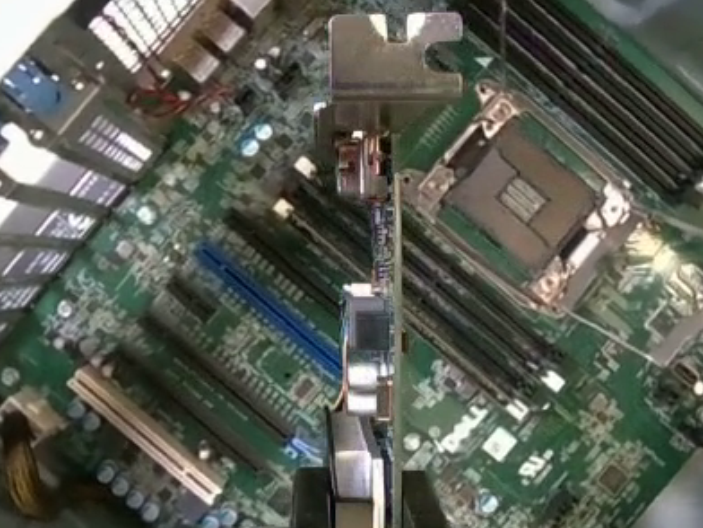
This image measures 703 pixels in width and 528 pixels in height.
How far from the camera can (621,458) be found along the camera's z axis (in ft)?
1.12

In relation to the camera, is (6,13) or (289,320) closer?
(6,13)

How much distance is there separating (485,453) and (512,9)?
20.9 cm

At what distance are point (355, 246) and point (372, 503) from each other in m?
0.20

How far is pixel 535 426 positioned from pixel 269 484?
128mm

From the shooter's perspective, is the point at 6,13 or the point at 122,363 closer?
the point at 6,13

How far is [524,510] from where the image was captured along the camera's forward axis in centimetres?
33.7

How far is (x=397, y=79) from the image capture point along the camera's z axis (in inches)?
5.30

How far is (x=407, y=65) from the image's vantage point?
0.442 feet

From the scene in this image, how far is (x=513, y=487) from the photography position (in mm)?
337

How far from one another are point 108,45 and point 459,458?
0.23 meters

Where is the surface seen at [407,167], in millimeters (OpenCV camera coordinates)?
(26, -45, 334)

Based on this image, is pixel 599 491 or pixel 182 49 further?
pixel 599 491

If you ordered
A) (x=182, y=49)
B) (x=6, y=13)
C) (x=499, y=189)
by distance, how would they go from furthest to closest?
1. (x=499, y=189)
2. (x=182, y=49)
3. (x=6, y=13)

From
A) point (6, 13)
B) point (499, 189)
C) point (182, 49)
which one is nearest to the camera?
point (6, 13)

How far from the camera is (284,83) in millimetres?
325

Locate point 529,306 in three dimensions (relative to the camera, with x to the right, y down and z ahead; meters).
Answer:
(0.083, 0.020, 0.336)

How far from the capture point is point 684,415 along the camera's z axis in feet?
1.12

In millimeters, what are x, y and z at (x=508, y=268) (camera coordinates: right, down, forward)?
(73, 2, 336)

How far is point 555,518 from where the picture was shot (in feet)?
1.10

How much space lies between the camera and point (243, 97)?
315 millimetres

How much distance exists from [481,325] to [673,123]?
0.13 meters

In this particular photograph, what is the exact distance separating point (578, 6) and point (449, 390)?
0.627 feet
